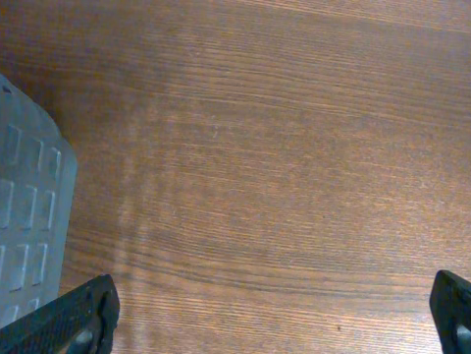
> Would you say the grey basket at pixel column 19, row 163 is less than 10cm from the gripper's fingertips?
No
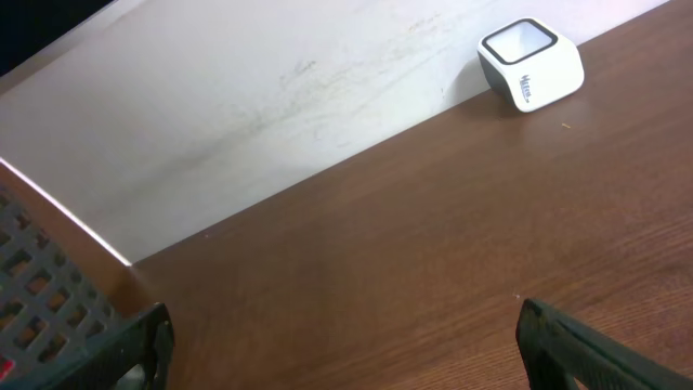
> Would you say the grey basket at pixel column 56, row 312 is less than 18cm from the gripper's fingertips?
No
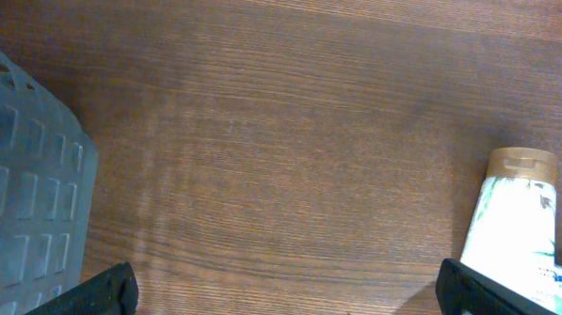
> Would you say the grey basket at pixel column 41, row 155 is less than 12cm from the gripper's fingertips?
No
